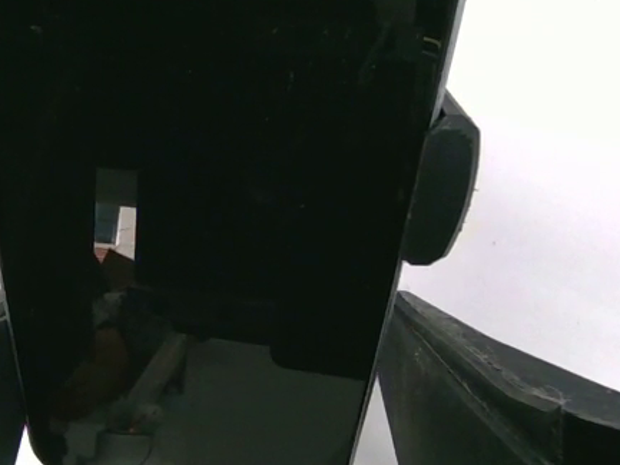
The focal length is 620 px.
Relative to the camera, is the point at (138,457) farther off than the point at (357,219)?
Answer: yep
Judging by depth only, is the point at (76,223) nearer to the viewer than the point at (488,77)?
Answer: yep
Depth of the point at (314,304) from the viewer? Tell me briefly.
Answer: 105mm.
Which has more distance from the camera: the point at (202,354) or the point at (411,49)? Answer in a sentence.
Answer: That would be the point at (202,354).
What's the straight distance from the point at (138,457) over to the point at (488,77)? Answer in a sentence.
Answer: It comes to 278mm.
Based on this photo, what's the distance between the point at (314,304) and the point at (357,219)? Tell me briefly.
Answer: About 17mm apart.
